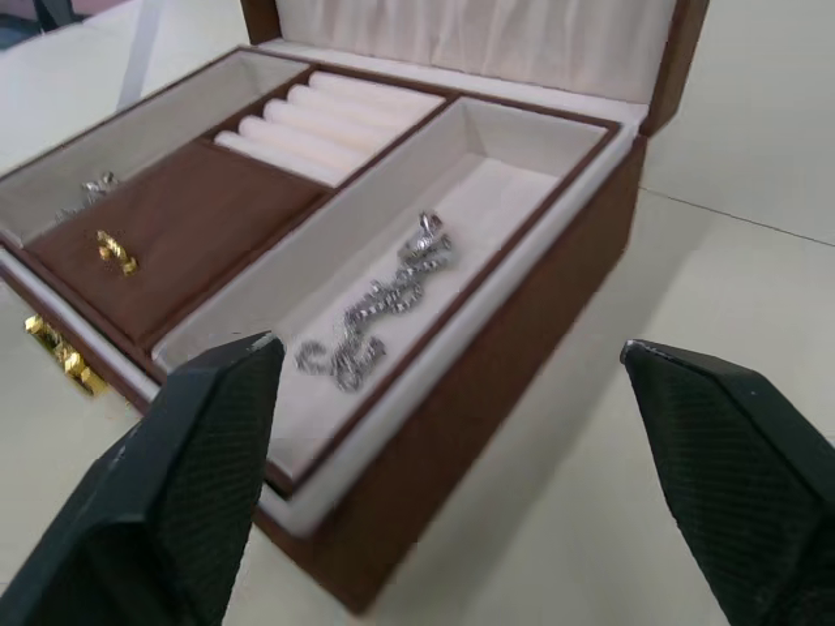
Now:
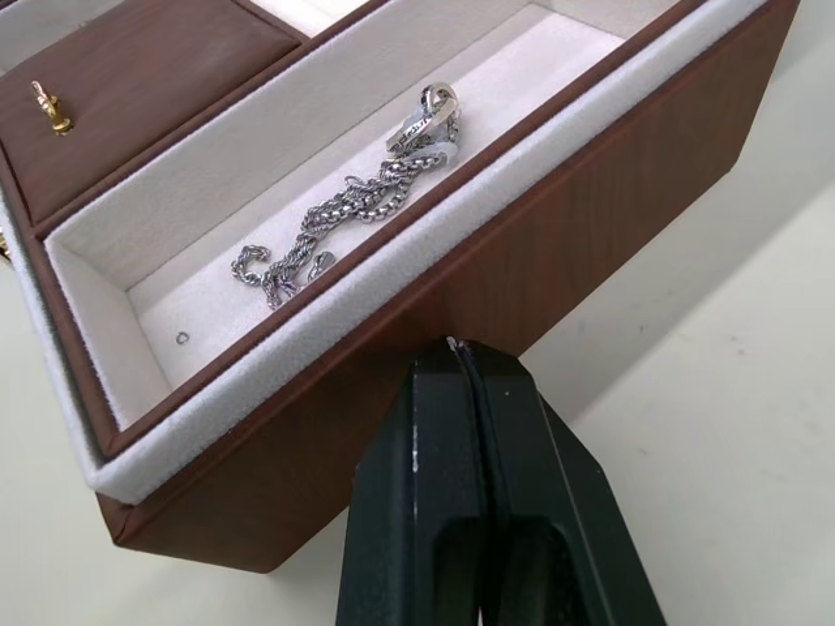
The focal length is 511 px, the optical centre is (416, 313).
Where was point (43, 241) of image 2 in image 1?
[151, 355]
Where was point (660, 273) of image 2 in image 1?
[598, 323]
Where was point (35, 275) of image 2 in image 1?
[155, 380]
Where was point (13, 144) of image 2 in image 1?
[81, 285]
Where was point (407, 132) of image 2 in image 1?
[402, 247]
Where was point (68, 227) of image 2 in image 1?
[170, 340]
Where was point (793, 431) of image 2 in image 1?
hidden
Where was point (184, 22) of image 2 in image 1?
[220, 182]
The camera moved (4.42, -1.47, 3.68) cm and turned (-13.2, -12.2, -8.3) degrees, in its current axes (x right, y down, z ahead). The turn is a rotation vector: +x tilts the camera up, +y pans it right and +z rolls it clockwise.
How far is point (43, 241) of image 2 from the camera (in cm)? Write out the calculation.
Match in image 1: (151, 355)
Lens distortion: small
With the camera's turn undone = (151, 355) rotated by (13.2, 12.2, 8.3) degrees = (280, 209)
Parallax in x = 280 − 43 = 237 px
Pixels from centre = 280 − 416 = -136 px
Depth = (focal length × move right − pixels from centre × move ahead) / parallax = (511 × 4.42 − (-136) × 3.68) / 237 = (2258.62 − (-500.48)) / 237 = 2759.1 / 237 = 11.6 cm
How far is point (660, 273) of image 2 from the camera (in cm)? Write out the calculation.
Match in image 1: (598, 323)
Lens distortion: small
With the camera's turn undone = (598, 323) rotated by (13.2, 12.2, 8.3) degrees = (743, 237)
Parallax in x = 743 − 660 = 83 px
Pixels from centre = 743 − 416 = 327 px
Depth = (focal length × move right − pixels from centre × move ahead) / parallax = (511 × 4.42 − 327 × 3.68) / 83 = (2258.62 − 1203.36) / 83 = 1055.26 / 83 = 12.7 cm
